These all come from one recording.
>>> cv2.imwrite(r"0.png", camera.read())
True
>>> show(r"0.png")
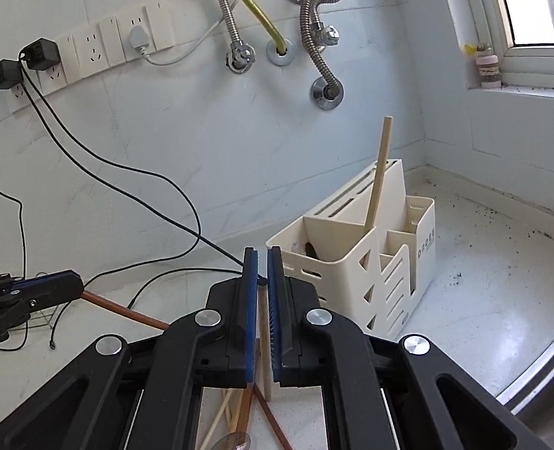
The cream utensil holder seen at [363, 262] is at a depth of 24.3 centimetres.
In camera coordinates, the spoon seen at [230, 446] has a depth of 24.5 centimetres.
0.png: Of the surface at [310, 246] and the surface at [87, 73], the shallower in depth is the surface at [310, 246].
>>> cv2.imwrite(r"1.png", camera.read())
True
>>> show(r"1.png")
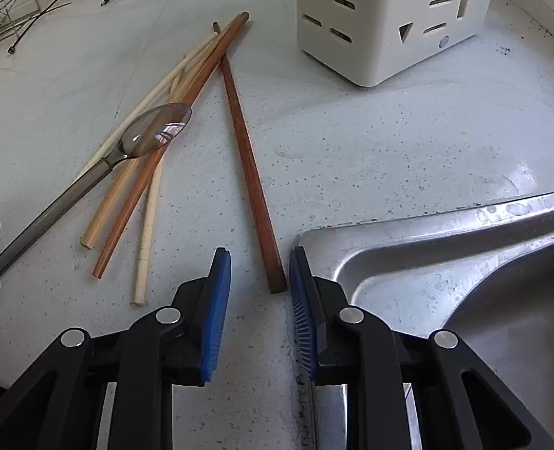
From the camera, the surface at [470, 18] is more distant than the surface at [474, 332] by 6.8 centimetres.
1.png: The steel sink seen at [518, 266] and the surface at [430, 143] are 9.6 centimetres apart.
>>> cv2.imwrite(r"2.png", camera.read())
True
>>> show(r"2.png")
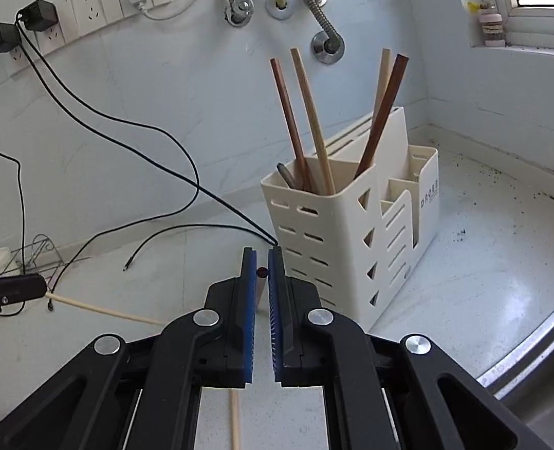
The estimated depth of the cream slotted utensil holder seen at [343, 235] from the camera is 21.8 centimetres.
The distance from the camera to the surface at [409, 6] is 49.1 centimetres.
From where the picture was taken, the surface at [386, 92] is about 18.5 centimetres away.
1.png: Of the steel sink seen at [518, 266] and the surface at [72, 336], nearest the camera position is the surface at [72, 336].
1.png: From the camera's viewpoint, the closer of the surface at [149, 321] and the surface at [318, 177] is the surface at [149, 321].
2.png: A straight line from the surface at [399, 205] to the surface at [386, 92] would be 11.6 centimetres long.
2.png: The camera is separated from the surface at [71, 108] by 44.7 centimetres.
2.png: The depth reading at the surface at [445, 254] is 35.2 centimetres.
